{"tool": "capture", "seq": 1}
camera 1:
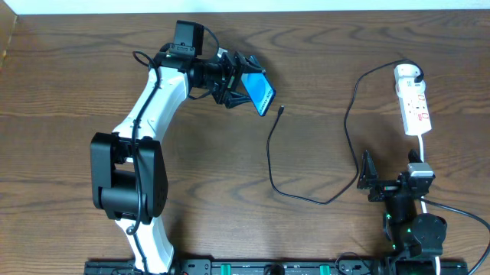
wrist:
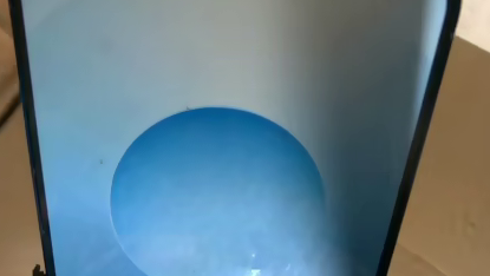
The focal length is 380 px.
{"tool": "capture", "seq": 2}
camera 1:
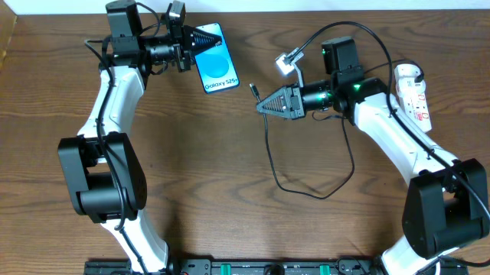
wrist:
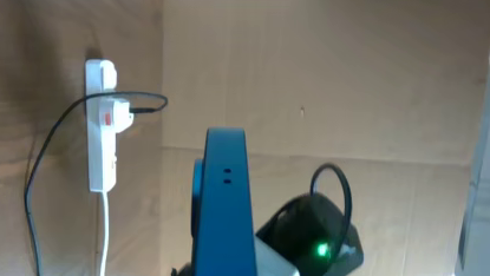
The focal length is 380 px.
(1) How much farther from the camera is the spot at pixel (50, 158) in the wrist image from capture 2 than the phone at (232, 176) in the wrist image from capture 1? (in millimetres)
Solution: 401 mm
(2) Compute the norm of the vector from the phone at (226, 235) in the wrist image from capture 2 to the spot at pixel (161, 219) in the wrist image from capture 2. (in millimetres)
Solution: 1008 mm
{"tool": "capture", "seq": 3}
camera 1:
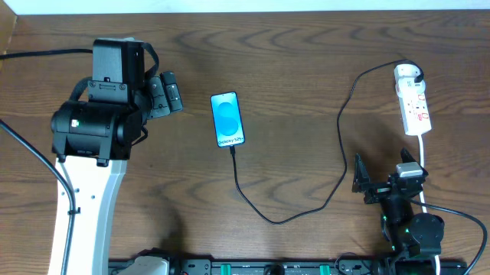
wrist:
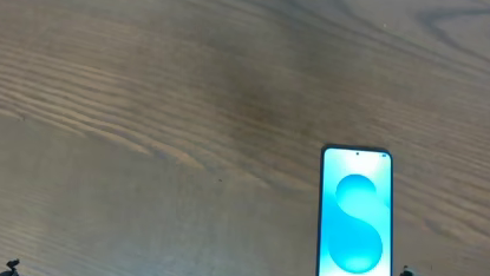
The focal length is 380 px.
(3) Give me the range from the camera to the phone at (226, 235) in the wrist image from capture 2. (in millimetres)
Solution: 87 mm
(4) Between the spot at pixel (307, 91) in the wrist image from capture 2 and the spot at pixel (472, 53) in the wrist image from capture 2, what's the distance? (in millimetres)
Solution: 364 mm
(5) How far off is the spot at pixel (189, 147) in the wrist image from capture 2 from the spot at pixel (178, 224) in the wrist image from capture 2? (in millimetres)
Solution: 227 mm
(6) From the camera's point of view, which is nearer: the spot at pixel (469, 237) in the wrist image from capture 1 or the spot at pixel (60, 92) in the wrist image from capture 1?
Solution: The spot at pixel (60, 92) in the wrist image from capture 1
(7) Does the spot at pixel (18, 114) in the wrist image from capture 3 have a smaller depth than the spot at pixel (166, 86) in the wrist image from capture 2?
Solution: Yes
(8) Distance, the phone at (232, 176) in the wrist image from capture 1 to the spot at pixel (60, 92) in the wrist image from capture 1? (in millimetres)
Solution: 36 mm
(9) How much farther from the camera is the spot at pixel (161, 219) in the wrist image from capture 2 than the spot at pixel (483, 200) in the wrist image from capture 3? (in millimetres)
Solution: 621 mm
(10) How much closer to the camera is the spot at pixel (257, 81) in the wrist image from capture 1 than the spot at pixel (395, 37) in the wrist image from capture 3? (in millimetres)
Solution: 402 mm
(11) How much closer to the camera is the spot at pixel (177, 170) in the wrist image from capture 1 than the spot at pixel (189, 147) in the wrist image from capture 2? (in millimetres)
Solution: 930 mm
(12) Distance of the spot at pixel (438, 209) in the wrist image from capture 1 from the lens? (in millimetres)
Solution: 800 mm
